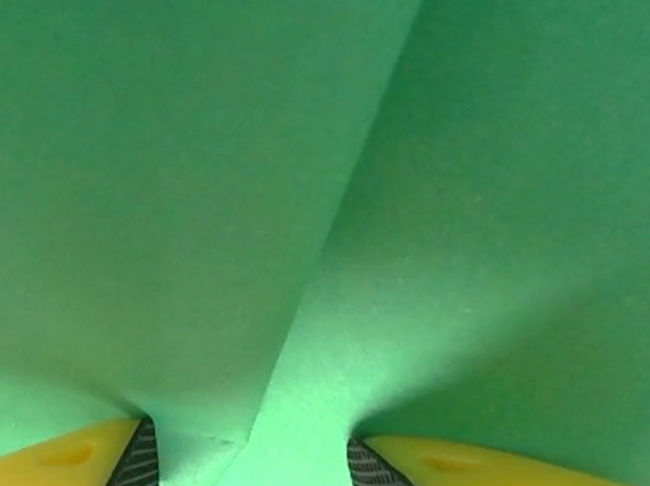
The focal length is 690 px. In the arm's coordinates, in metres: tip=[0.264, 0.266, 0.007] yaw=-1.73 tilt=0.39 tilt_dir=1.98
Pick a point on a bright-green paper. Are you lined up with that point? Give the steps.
Bright-green paper: pixel (276, 147)
Where the gripper would land: (267, 448)
Gap right in the image ≈ 0.002 m
Gap up in the image ≈ 0.051 m
Image right, in the arm's axes = (cos(yaw), sin(yaw)) = (cos(-1.73), sin(-1.73)) = (-0.159, -0.987)
Image up, in the arm's axes = (-sin(yaw), cos(yaw)) = (0.987, -0.159)
Move = gap right × image right + gap up × image up = 0.002 × (-0.159, -0.987) + 0.051 × (0.987, -0.159) = (0.050, -0.010) m
New position = tip + move = (0.264, 0.266) + (0.050, -0.010) = (0.314, 0.256) m
Distance to move = √(0.050² + (-0.010)²) = 0.051 m
Lined up (within 0.02 m)? 0.051 ≥ 0.02, so no
